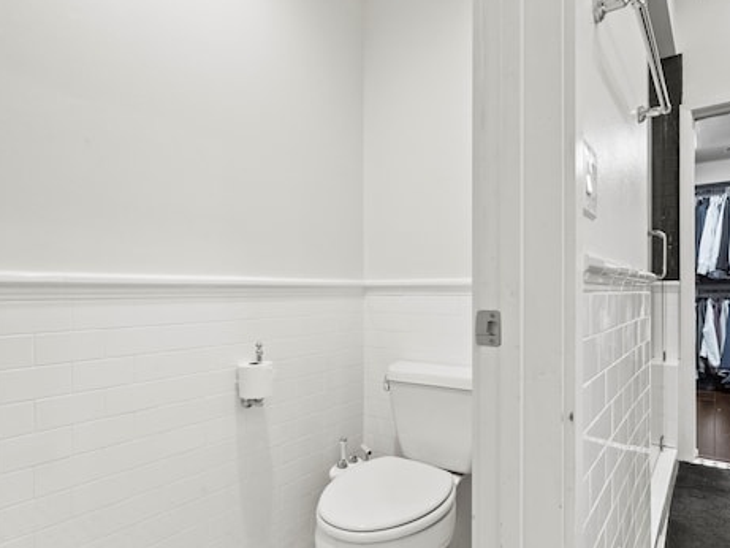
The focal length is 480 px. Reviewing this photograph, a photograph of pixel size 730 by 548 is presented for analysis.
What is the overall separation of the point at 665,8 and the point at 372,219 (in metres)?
1.53

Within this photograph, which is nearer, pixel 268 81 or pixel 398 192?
pixel 268 81

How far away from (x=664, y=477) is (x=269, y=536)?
1.72 meters

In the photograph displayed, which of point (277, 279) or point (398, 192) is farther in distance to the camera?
point (398, 192)

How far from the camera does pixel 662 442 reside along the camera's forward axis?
101 inches

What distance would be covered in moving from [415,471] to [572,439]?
1.09 m

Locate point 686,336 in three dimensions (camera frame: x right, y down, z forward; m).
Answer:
(1.73, 0.34, 2.62)

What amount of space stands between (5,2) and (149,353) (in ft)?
2.94

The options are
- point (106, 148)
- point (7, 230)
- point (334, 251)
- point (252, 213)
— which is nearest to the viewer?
point (7, 230)

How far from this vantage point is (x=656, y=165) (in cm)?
272

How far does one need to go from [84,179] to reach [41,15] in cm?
39

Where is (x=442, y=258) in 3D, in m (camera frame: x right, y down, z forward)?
(0.31, -0.06, 1.94)

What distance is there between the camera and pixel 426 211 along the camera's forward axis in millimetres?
1993

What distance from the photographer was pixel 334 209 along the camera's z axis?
2.02 m

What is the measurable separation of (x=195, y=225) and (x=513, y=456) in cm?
119

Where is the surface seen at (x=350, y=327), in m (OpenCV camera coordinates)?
(-0.06, 0.23, 2.04)

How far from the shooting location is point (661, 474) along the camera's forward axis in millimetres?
2151

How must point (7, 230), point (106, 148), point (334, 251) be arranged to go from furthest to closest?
point (334, 251) → point (106, 148) → point (7, 230)

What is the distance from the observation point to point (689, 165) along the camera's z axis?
2.66 metres

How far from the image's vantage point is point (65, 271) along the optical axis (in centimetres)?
114

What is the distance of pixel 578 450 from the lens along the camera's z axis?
588mm

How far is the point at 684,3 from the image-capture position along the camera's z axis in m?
2.68

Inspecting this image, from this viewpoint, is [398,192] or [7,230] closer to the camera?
[7,230]
